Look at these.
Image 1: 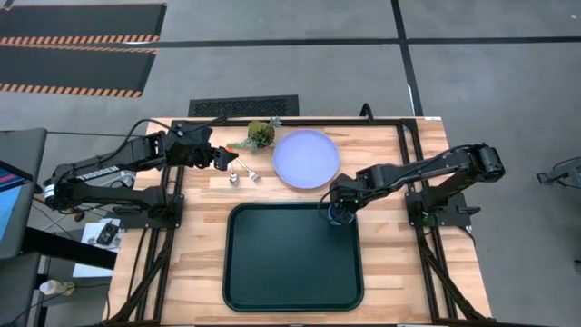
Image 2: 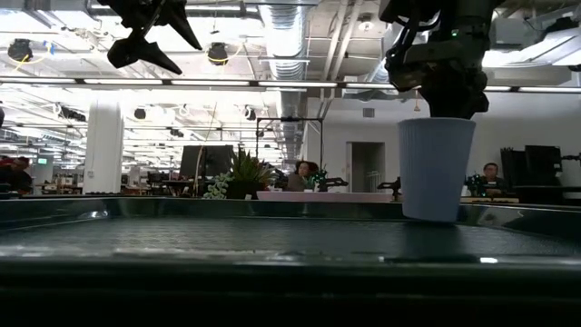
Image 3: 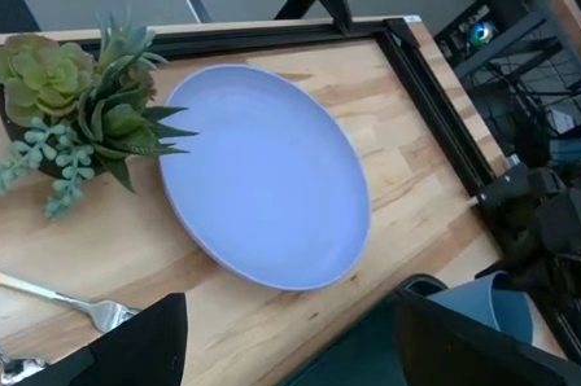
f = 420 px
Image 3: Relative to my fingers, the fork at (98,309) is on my left.
